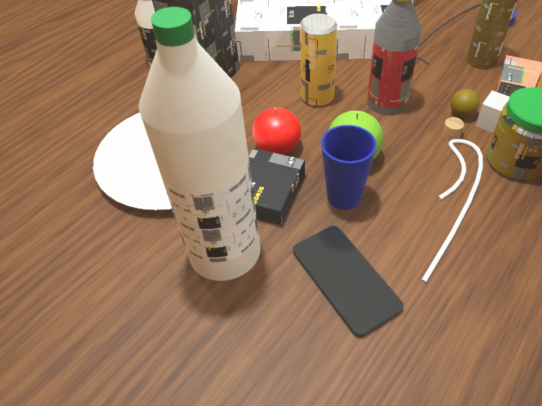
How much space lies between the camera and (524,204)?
638 mm

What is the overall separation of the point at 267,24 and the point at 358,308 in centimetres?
51.9

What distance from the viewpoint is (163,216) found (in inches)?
26.10

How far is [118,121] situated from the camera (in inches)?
31.10

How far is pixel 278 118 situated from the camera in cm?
68.0

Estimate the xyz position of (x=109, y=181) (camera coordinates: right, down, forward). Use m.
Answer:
(-0.215, -0.029, 0.690)

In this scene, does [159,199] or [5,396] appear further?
[159,199]

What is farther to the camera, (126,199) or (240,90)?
(240,90)

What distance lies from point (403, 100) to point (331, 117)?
4.42 inches

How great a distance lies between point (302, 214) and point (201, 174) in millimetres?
226

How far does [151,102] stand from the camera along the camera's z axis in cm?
41.8

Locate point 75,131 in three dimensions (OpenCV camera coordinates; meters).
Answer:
(-0.294, -0.108, 0.780)

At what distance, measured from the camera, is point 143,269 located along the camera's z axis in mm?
612

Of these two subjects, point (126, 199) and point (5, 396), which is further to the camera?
point (126, 199)

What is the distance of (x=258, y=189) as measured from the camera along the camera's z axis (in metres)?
0.644

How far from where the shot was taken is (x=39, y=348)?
21.93 inches

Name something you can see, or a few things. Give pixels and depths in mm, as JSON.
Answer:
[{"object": "bottle", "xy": [394, 52], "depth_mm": 681}, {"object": "ball", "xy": [465, 103], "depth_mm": 723}]

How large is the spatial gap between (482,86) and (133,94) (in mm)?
574
